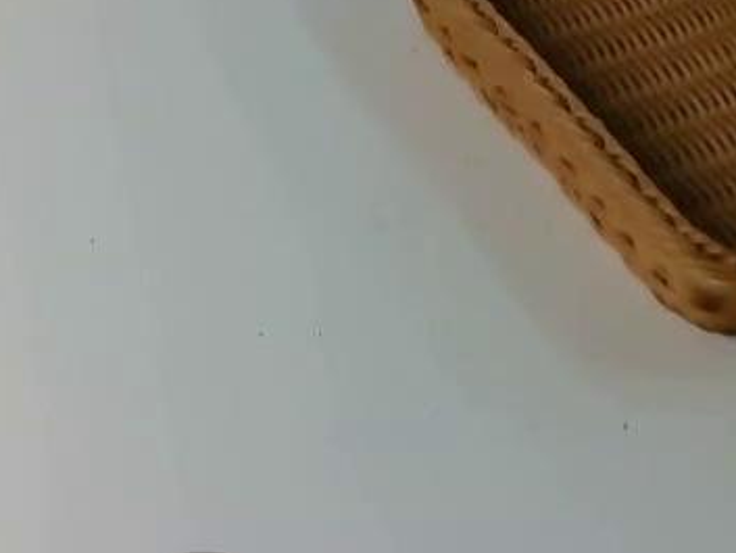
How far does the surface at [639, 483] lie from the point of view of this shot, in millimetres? approximately 455 millimetres
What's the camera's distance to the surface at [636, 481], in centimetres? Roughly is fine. approximately 46 centimetres
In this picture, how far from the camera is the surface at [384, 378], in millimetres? approximately 477 millimetres
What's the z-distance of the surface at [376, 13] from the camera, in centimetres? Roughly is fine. approximately 62 centimetres
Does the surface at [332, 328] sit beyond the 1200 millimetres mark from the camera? no
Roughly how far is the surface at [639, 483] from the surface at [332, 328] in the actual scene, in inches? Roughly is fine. approximately 5 inches
